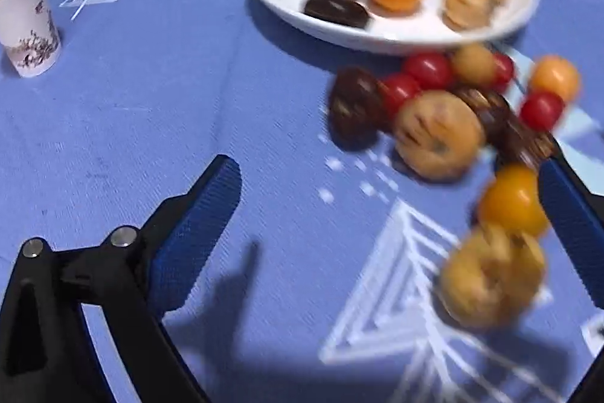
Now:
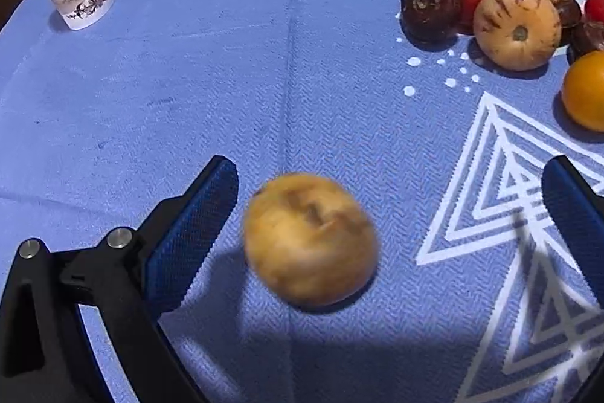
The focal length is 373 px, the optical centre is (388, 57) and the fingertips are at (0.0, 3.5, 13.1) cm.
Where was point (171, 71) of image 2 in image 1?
[107, 146]
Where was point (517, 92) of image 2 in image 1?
[433, 200]
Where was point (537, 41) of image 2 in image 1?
[455, 156]
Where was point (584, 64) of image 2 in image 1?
[503, 177]
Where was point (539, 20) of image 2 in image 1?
[458, 136]
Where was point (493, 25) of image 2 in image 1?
[411, 140]
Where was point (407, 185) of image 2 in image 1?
[315, 289]
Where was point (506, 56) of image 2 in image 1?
[423, 167]
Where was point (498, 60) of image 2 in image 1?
[416, 168]
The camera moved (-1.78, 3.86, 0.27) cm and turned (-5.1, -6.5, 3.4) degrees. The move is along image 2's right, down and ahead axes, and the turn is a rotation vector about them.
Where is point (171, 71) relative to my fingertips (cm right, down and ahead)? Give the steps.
In image 1: (107, 146)
Lens distortion: too large to triangulate
Depth by eye ≈ 19.6 cm
Right of the camera ≈ -13.0 cm
Down from the camera ≈ 0.9 cm
From the fingertips = (right, down, depth) − fingertips = (-13.0, 0.9, 19.6) − (0.0, 3.5, 13.1) = (-13.0, -2.6, 6.5) cm
Is that point where the fingertips would close? no
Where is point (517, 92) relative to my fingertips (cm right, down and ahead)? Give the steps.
In image 1: (433, 200)
Lens distortion: too large to triangulate
Depth by eye ≈ 18.2 cm
Right of the camera ≈ 6.6 cm
Down from the camera ≈ 1.8 cm
From the fingertips = (right, down, depth) − fingertips = (6.6, 1.8, 18.2) − (0.0, 3.5, 13.1) = (6.6, -1.7, 5.1) cm
Is that point where the fingertips would close? no
